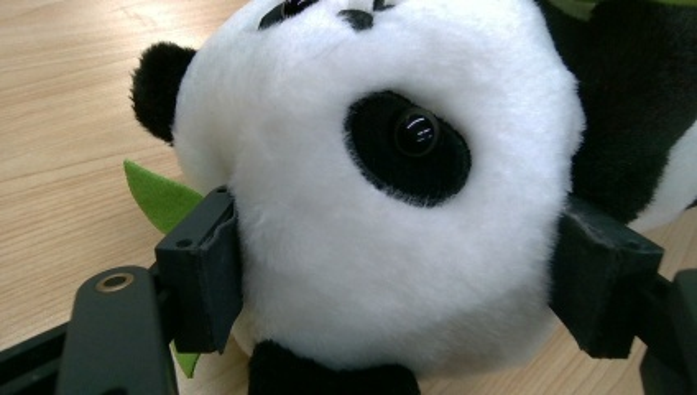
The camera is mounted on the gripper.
> How much distance separates the camera from the spot at [56, 51] in metres? Round it. Number only.
0.20
> 0.2 metres: is the spot at [17, 272] farther than that from the camera? True or false?
False
> What distance is there between the spot at [161, 297] and the spot at [17, 272] in metres? Round it. Number only.
0.11
> What distance is the spot at [97, 191] from the camera at in metres? Round it. Number only.
0.15
